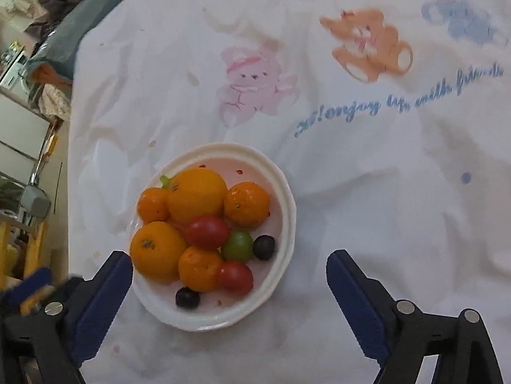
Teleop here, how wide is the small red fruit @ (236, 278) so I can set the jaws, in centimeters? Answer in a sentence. To fit around the small red fruit @ (236, 278), the fingers should spread 3.2 cm.
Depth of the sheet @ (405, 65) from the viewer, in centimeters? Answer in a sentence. From the viewpoint of this photo, the sheet @ (405, 65) is 22.4 cm away.
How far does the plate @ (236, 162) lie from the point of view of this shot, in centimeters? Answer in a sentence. The camera is separated from the plate @ (236, 162) by 28.3 cm.
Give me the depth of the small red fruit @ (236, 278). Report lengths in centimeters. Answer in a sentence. The camera sees the small red fruit @ (236, 278) at a depth of 21.4 cm.
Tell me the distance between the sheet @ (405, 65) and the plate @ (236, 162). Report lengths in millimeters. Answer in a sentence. From the sheet @ (405, 65) to the plate @ (236, 162) it is 224 mm.
